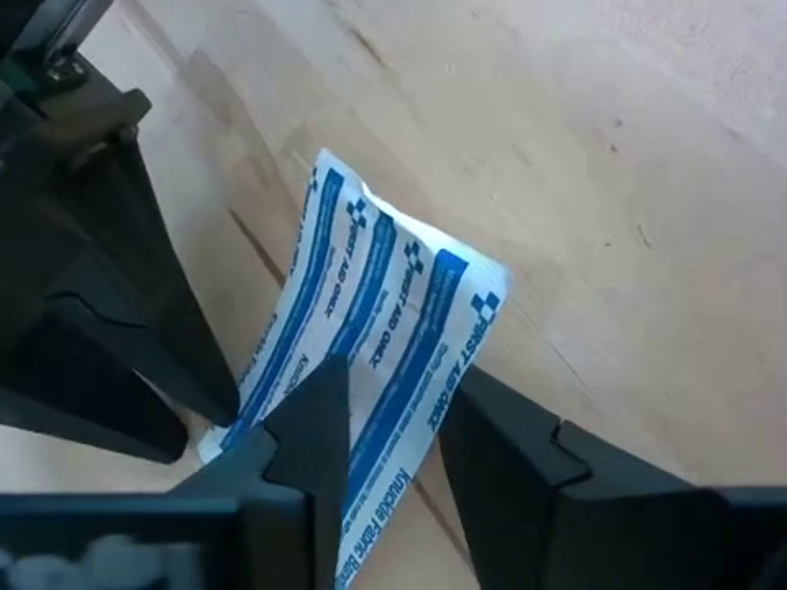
Point the gripper at the white printed packet: going by the camera picture, up or down?
Up.
Which direction and how far sideways to align the fingertips with the white printed packet?
Left: 0.3cm.
